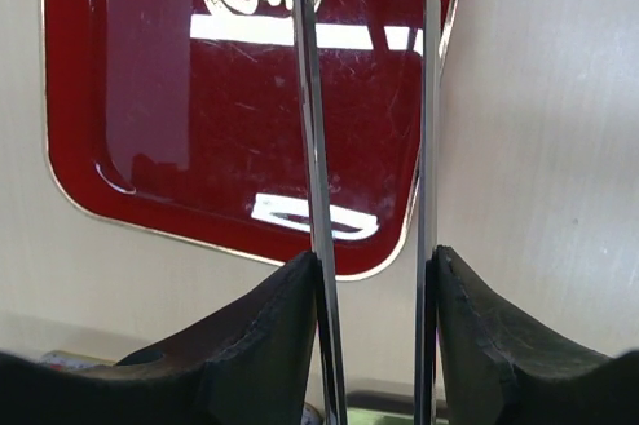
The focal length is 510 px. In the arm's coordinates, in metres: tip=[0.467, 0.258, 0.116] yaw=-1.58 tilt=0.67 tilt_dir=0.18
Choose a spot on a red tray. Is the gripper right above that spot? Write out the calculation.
Red tray: at (175, 137)
Spot straight below the gripper: (407, 204)
Gap right in the picture ≈ -0.108 m
Gap up in the picture ≈ 0.027 m
Picture right, in the arm's axes = (cos(yaw), sin(yaw)) = (cos(-1.58), sin(-1.58)) = (-0.009, -1.000)
Picture up, in the arm's axes = (-sin(yaw), cos(yaw)) = (1.000, -0.009)
Move = gap right × picture right + gap up × picture up = -0.108 × (-0.009, -1.000) + 0.027 × (1.000, -0.009) = (0.028, 0.108) m
Goal = tip + move = (0.467, 0.258) + (0.028, 0.108) = (0.495, 0.366) m
Length of the move = √(0.028² + 0.108²) = 0.112 m
Lined up (within 0.02 m)? 0.112 ≥ 0.02, so no
